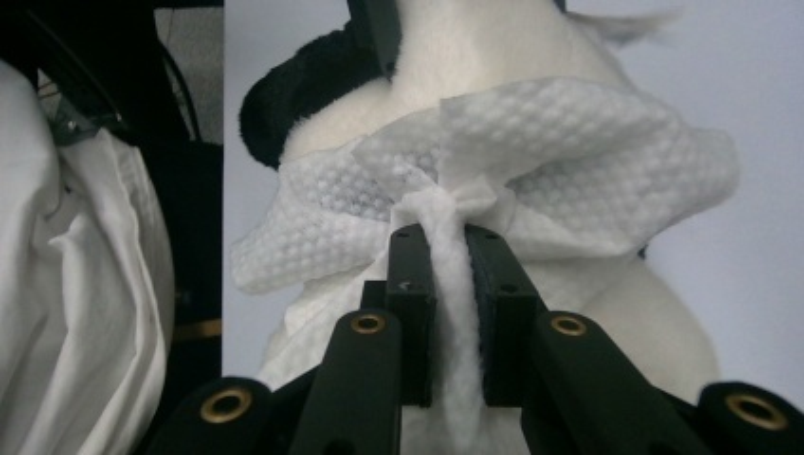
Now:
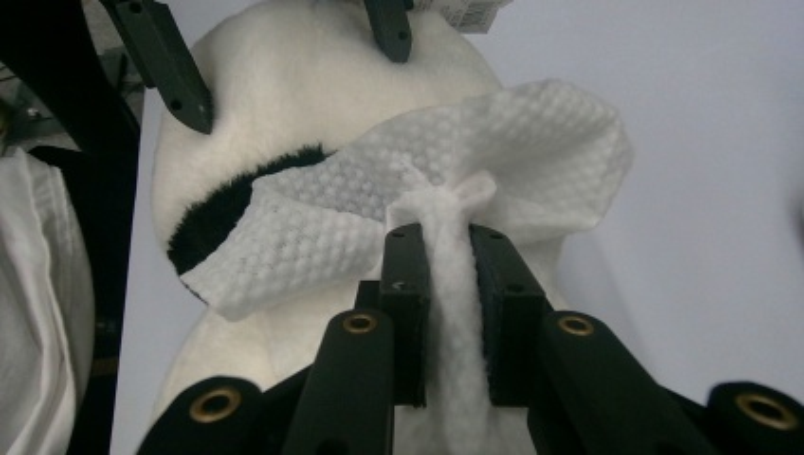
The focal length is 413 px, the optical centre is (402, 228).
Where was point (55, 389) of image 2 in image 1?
[148, 347]
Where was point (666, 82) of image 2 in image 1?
[733, 46]
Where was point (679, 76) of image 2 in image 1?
[746, 40]
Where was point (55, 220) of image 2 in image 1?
[139, 194]
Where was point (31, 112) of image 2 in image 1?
[72, 126]
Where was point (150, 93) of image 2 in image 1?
[231, 71]
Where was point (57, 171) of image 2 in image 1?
[137, 150]
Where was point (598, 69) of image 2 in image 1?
[662, 37]
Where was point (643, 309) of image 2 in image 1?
[737, 251]
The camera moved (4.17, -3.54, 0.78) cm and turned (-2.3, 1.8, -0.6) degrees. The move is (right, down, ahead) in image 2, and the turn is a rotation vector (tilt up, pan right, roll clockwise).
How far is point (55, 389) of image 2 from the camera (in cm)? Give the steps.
In image 1: (148, 347)
Lens distortion: small
Without the rotation = (148, 347) rotated by (2.3, -1.8, 0.6) degrees = (131, 329)
Disparity in x = 131 − 55 = 76 px
Pixels from centre = 131 − 402 = -271 px
Depth = (focal length × move right − pixels from centre × move ahead) ÷ disparity = (413 × 4.17 − (-271) × 0.78) ÷ 76 = (1722.21 − (-211.38)) ÷ 76 = 1933.59 ÷ 76 = 25.4 cm
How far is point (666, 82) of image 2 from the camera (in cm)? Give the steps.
In image 1: (733, 46)
Lens distortion: small
Without the rotation = (733, 46) rotated by (2.3, -1.8, 0.6) degrees = (720, 34)
Disparity in x = 720 − 666 = 54 px
Pixels from centre = 720 − 402 = 318 px
Depth = (focal length × move right − pixels from centre × move ahead) ÷ disparity = (413 × 4.17 − 318 × 0.78) ÷ 54 = (1722.21 − 248.04) ÷ 54 = 1474.17 ÷ 54 = 27.3 cm
